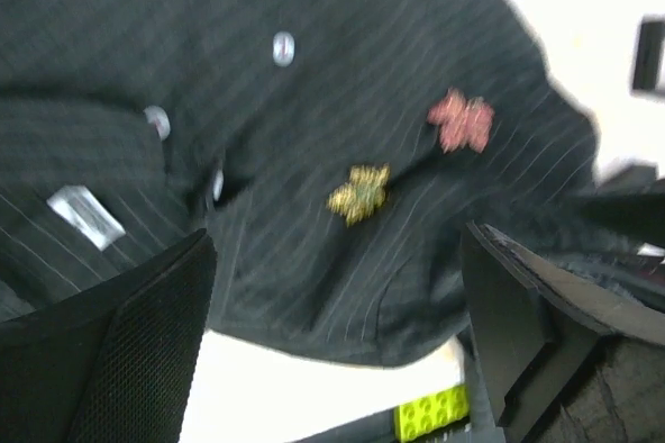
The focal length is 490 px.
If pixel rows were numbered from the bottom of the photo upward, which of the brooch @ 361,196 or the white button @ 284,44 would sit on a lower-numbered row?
the brooch
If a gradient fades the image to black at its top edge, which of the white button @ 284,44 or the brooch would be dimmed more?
the white button
